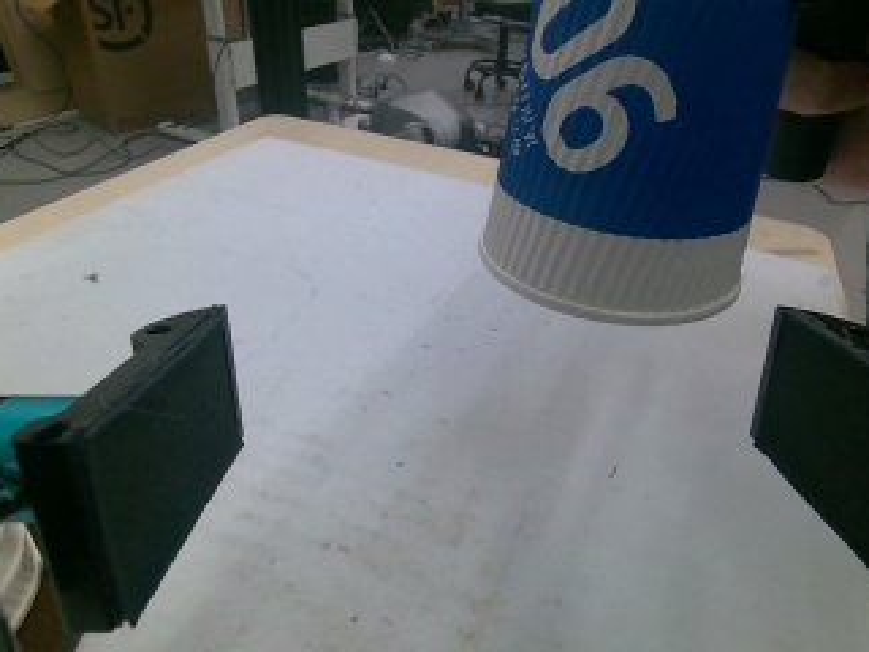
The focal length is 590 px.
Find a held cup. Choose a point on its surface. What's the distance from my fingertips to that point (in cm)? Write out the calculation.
Where the fingertips would meet: at (493, 364), depth ≈ 11.4 cm
Held cup: at (628, 150), depth ≈ 13.3 cm
Forward = object depth - fingertip depth = 13.3 - 11.4 = 1.9 cm
Right of the fingertips ≈ 3.2 cm
Down from the fingertips ≈ -4.7 cm
Distance = √(forward² + right² + down²) = √(1.9² + 3.2² + (-4.7)²) = 6.0 cm
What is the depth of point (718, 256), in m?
0.147
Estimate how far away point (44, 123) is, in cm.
239.7
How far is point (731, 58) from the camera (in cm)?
12.4
